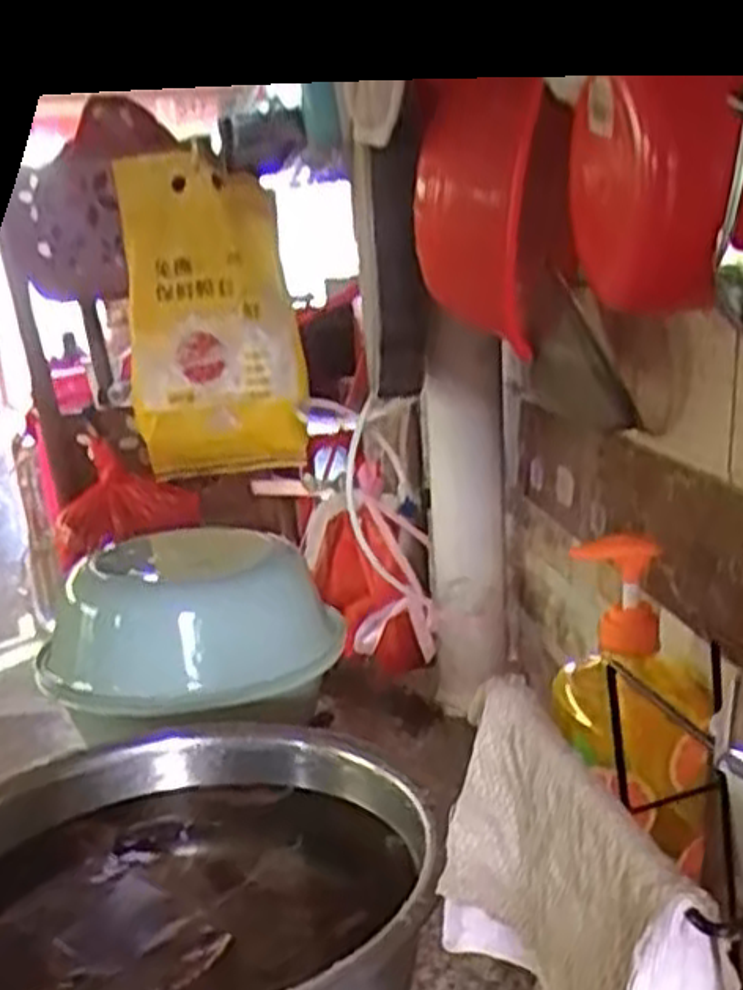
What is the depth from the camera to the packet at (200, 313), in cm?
125.6
